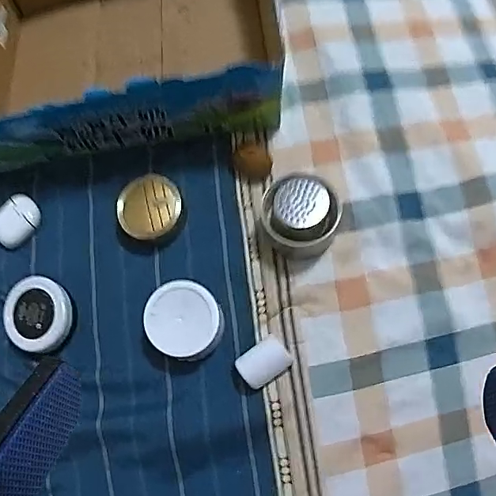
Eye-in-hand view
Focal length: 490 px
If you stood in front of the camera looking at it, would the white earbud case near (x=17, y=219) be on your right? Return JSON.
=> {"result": "yes"}
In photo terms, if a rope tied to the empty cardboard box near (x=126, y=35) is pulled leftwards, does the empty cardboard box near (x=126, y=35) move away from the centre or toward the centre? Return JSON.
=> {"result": "away from the centre"}
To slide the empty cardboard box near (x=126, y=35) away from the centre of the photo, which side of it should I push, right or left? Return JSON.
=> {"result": "right"}
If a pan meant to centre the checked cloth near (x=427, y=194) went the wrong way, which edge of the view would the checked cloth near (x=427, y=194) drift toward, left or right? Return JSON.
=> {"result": "right"}
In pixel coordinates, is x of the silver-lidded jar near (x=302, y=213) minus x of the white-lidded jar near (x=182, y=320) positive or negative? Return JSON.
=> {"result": "positive"}
